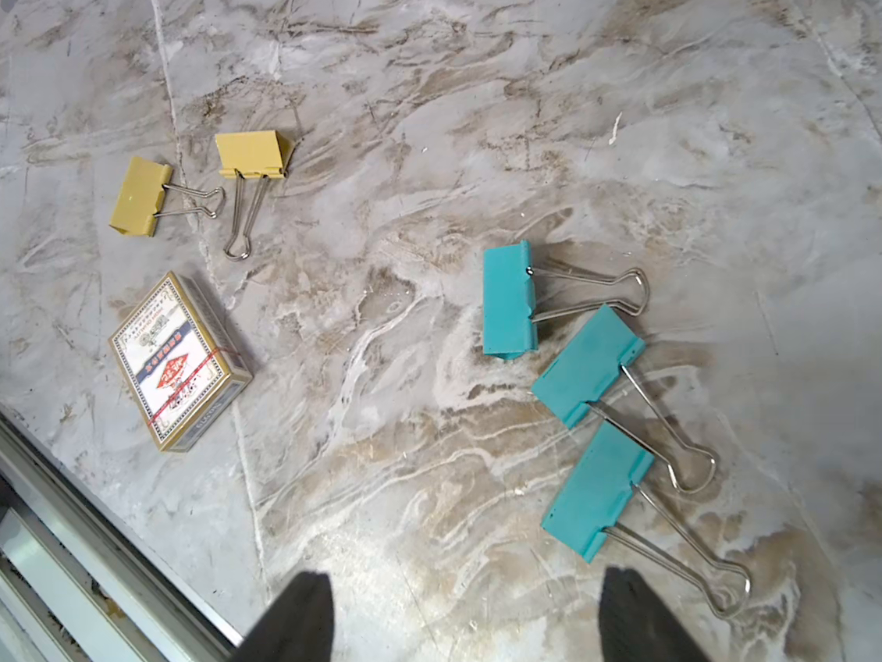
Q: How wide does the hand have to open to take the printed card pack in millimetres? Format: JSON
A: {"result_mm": 67}
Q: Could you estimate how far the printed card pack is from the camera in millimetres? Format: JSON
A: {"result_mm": 307}
